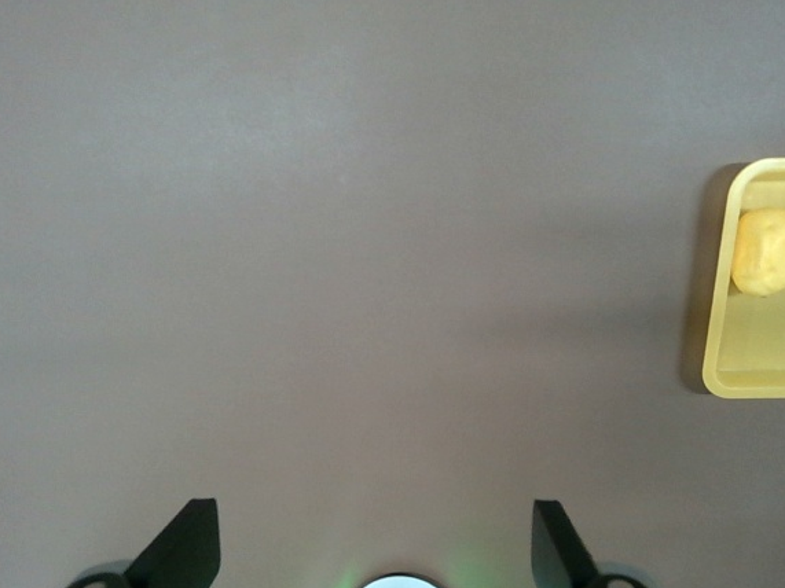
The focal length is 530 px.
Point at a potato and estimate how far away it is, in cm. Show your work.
Location: (766, 252)
Edge pixels: (761, 295), (774, 208)
Span in the image = sqrt((774 - 761)**2 + (295 - 208)**2) = 88 px
Real span ~ 8.8 cm
Depth = focal length * real span / span in the image = 530 * 8.8 / 88 = 53.0 cm
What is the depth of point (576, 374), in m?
0.612
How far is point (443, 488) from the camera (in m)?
0.663
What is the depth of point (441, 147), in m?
0.552
